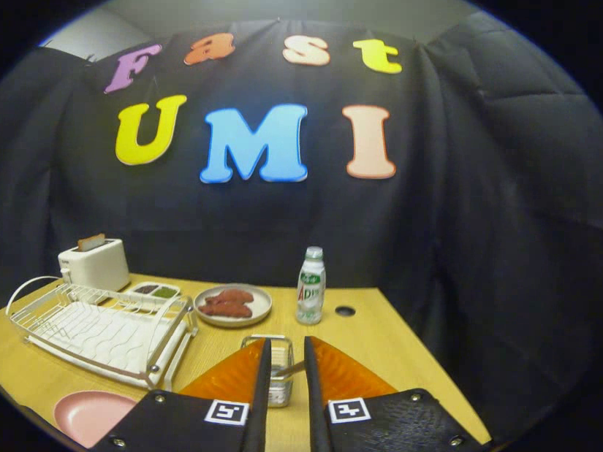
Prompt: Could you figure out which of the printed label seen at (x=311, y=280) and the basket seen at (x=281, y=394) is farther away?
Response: the printed label

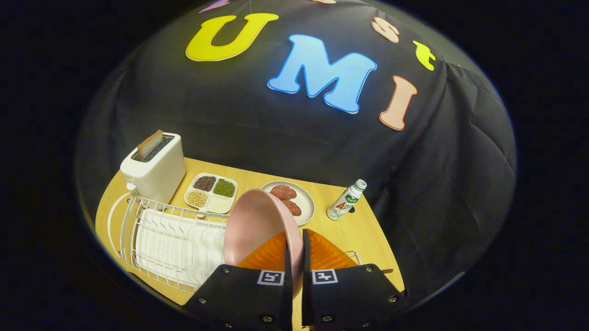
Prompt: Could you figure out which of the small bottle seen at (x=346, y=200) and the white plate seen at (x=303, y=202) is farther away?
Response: the white plate

